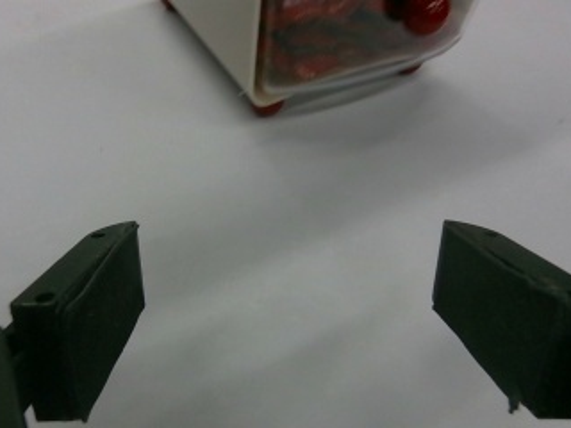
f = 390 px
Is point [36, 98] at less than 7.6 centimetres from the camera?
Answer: no
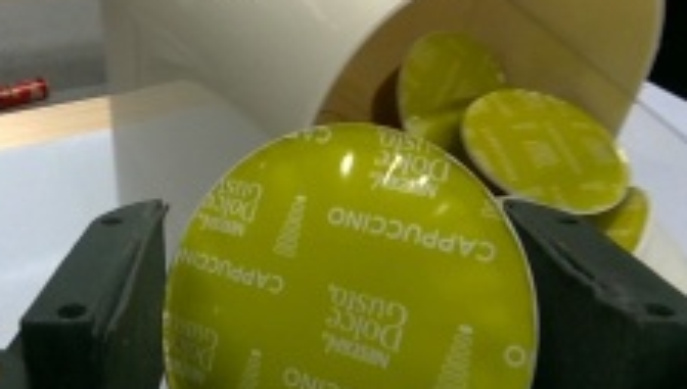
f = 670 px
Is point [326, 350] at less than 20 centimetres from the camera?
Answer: yes
